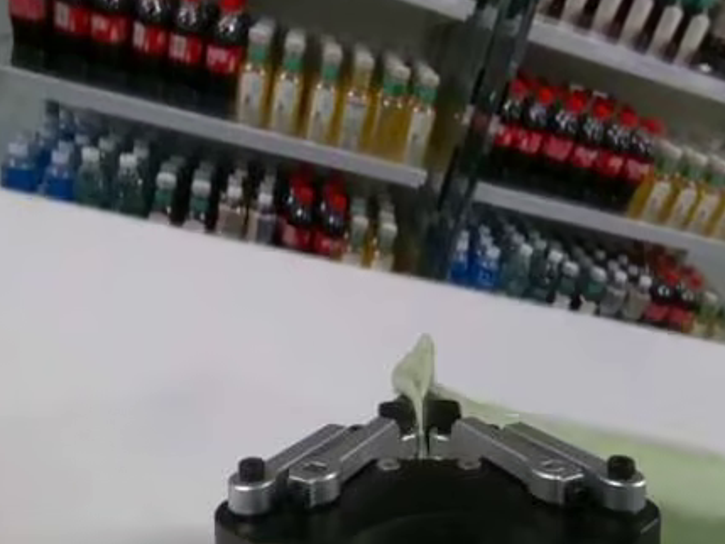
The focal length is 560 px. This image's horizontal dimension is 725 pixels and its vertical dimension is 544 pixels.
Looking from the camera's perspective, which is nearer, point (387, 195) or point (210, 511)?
point (210, 511)

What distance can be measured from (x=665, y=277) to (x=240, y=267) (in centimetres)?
132.0

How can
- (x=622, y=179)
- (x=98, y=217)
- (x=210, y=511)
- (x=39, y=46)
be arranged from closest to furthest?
(x=210, y=511), (x=98, y=217), (x=39, y=46), (x=622, y=179)

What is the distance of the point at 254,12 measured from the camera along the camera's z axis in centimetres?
135.4

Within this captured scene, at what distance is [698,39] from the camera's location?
3.982 feet

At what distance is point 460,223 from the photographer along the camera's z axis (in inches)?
47.80

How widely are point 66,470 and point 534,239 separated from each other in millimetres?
1338

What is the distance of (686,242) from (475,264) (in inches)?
21.17

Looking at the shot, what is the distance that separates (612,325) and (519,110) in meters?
0.770

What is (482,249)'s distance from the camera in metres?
1.380

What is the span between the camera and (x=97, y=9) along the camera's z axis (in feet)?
3.516

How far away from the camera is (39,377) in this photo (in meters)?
0.323

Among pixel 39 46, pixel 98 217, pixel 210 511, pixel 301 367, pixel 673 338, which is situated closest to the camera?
pixel 210 511

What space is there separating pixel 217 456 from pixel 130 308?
0.148m

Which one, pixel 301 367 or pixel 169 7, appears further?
pixel 169 7

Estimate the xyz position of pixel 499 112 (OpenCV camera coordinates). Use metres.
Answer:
(0.278, -0.323, 1.118)

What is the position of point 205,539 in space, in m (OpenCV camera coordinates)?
(-0.074, 0.126, 0.263)

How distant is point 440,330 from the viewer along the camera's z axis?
19.26 inches

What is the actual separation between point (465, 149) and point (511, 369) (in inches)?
30.32

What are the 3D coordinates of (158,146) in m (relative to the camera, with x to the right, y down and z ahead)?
(-0.491, -0.302, 1.358)

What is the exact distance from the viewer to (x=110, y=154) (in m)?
1.202

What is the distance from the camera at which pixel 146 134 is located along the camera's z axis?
136.2 cm

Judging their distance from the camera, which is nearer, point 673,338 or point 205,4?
point 673,338
